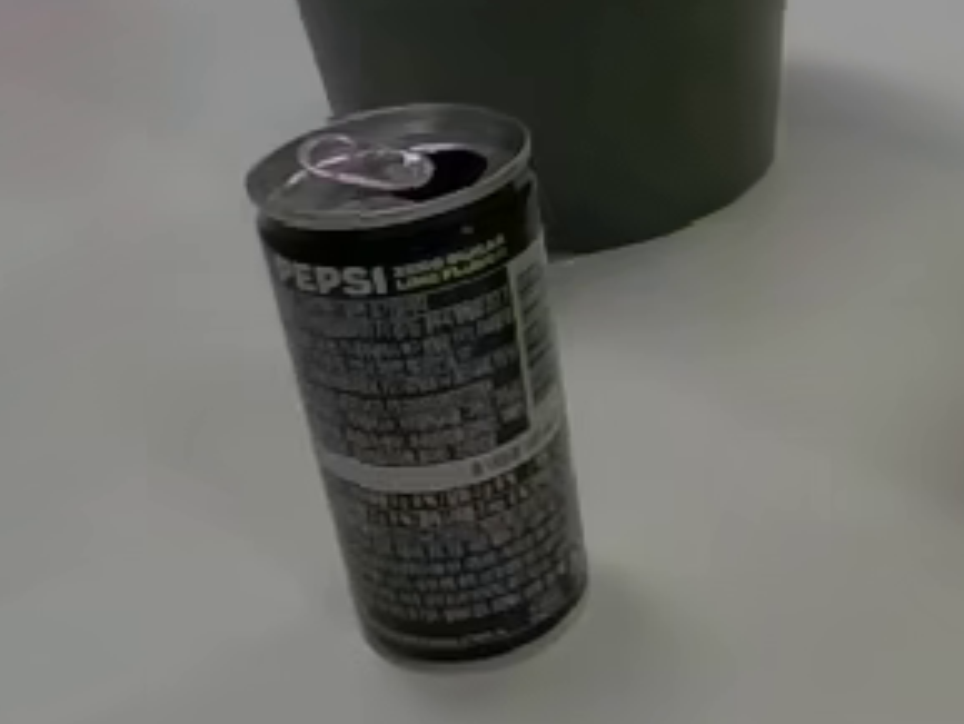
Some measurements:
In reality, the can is 4.8 centimeters wide.
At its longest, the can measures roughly 11.1 centimeters.
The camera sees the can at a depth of 22.6 centimeters.
